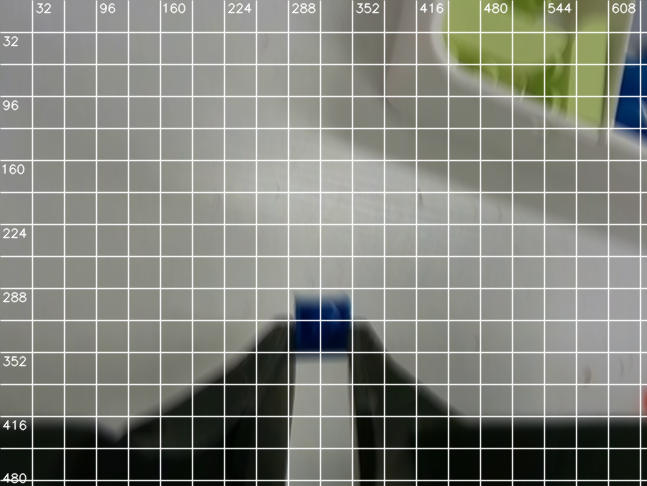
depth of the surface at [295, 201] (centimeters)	21.4
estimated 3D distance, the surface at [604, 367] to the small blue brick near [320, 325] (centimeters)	19.0
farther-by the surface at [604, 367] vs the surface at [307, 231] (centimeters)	4.4
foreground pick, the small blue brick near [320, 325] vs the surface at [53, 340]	small blue brick near [320, 325]
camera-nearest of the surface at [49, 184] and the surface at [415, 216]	surface at [49, 184]
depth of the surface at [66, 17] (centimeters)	19.3
